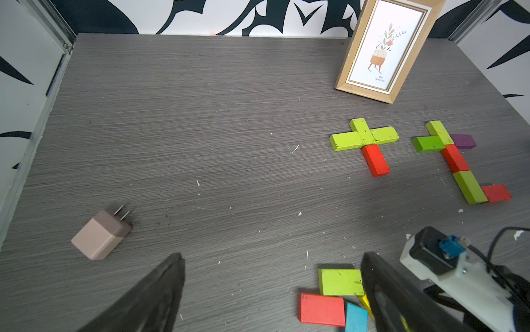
Figure out the distance from the fingertips to the red block @ (321, 310). [cm]
around 21.3 centimetres
